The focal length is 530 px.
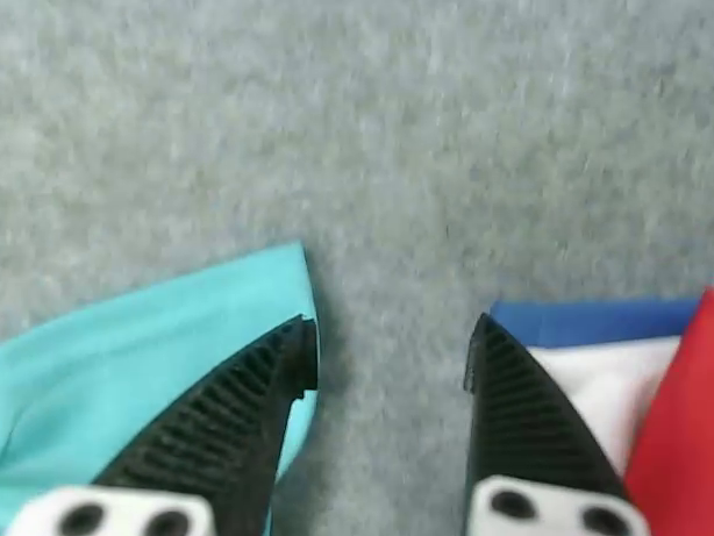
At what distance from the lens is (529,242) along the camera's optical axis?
0.532 feet

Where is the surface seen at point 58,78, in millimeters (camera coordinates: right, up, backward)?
(-89, 57, -156)

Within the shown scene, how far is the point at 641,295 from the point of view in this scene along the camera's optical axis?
0.165 metres

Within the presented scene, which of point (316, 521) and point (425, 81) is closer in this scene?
point (425, 81)

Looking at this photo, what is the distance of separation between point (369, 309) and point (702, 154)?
11.0 centimetres

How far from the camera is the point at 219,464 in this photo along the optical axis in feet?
0.282

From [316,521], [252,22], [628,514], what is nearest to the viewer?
[628,514]

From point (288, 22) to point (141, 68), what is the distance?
0.150 feet

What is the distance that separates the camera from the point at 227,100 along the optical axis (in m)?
0.157

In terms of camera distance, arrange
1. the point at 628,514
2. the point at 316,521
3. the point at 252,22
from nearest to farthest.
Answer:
the point at 628,514
the point at 252,22
the point at 316,521

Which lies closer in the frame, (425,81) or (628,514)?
(628,514)

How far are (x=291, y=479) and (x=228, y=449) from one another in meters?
0.093

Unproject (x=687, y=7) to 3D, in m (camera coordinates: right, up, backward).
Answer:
(0.095, 0.075, -0.153)

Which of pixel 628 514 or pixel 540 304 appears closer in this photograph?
pixel 628 514

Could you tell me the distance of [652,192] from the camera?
0.160 meters

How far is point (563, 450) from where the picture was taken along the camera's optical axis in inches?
3.53

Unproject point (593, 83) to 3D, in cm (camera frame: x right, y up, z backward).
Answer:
(6.9, 5.4, -15.6)

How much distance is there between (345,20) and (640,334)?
0.123m

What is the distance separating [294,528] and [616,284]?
13.0cm

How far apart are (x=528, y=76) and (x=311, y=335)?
99 millimetres

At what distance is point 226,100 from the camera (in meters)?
0.157

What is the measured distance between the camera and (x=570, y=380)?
0.145 metres

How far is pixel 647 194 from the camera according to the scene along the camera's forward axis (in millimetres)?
160
